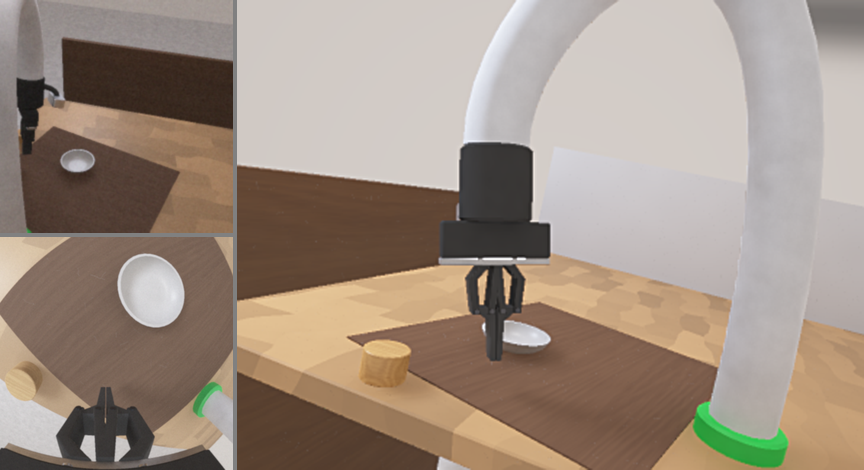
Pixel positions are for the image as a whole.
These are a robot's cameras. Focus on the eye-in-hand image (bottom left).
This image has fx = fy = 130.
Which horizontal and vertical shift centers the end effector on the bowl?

right: 0.057 metres and up: 0.127 metres

